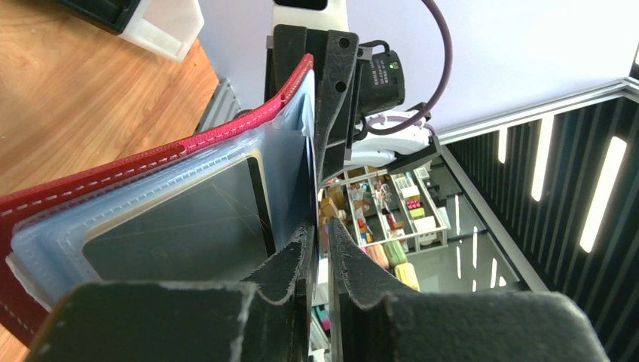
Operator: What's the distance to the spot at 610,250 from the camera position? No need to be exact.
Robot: Approximately 281 centimetres
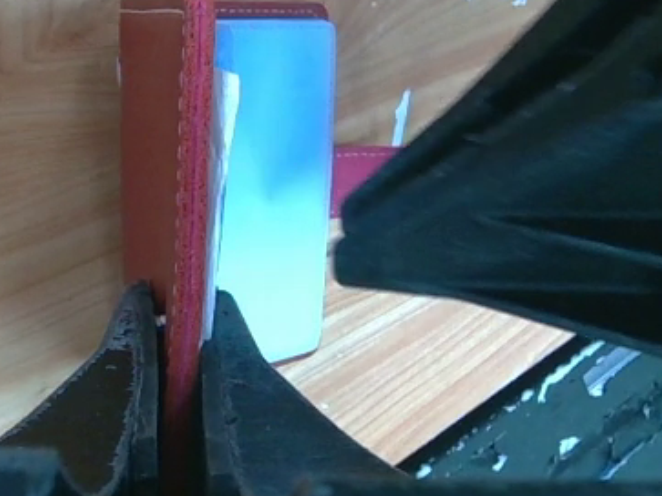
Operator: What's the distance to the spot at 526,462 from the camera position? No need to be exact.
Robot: Approximately 34 centimetres
